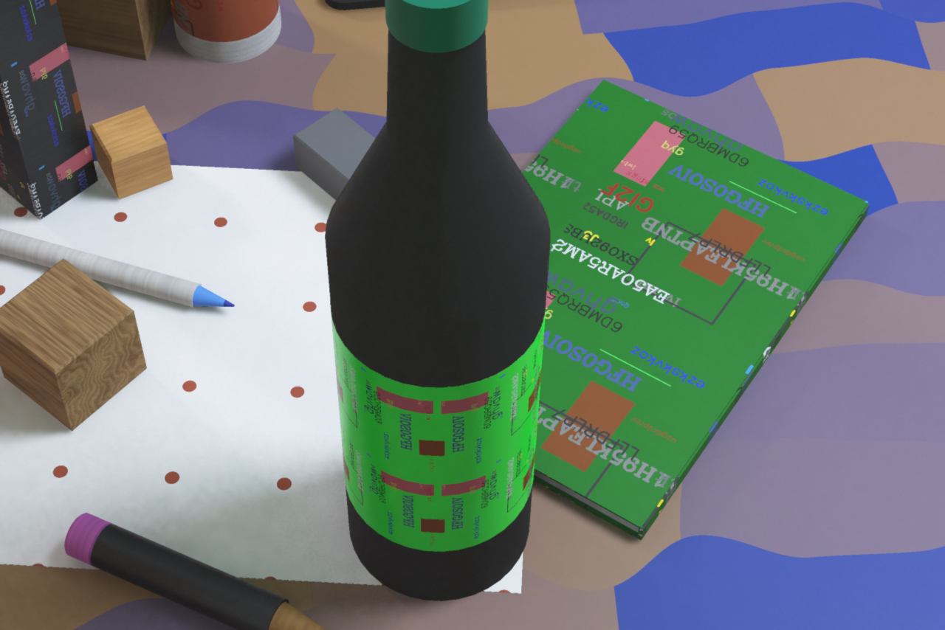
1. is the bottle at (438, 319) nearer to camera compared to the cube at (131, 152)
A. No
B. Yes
B.
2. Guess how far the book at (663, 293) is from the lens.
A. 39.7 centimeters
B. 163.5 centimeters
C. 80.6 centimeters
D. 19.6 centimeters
C.
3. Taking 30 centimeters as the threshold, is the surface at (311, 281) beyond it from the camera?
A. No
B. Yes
B.
